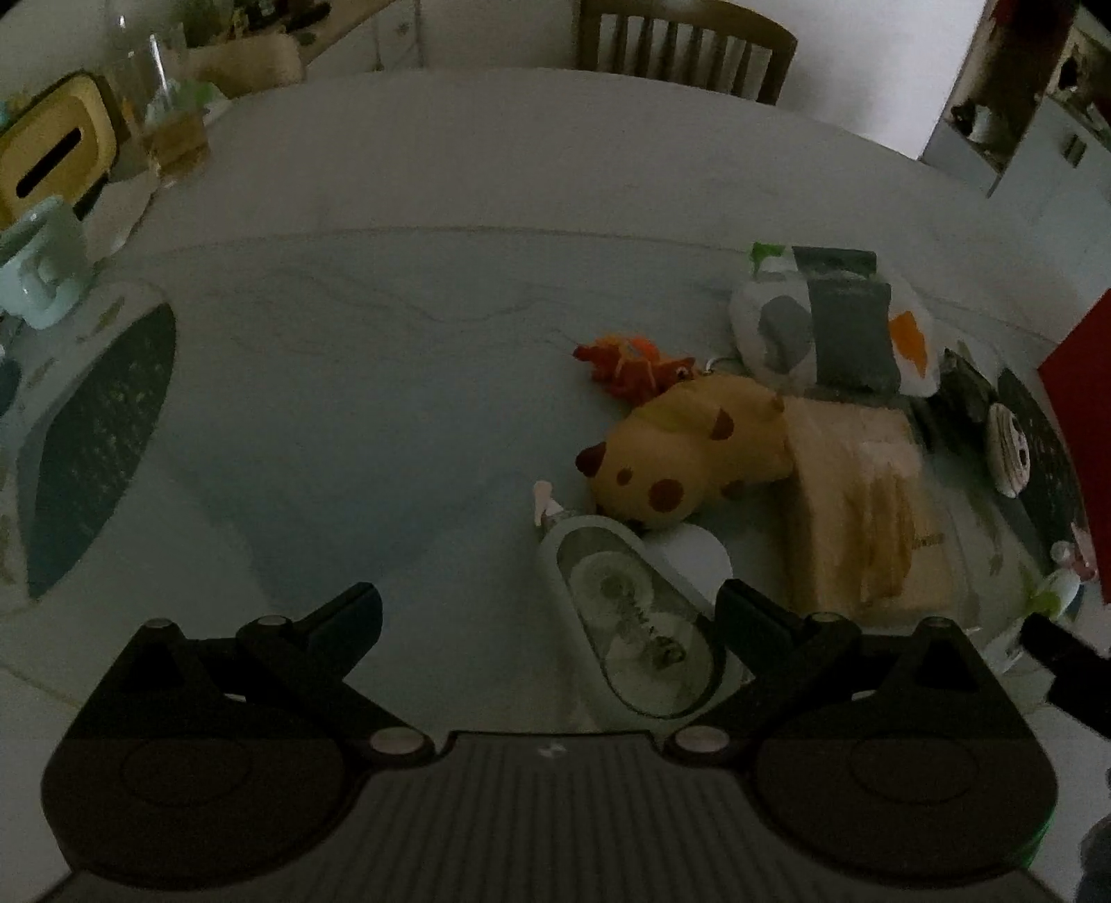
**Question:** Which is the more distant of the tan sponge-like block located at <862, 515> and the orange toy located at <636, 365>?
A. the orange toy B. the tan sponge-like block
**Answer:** A

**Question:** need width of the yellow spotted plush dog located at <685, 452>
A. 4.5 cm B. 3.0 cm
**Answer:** A

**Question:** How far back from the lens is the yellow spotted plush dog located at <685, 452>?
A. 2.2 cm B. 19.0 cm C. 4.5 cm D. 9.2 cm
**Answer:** B

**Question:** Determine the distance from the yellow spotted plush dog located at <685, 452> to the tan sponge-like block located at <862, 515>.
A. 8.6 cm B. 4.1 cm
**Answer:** A

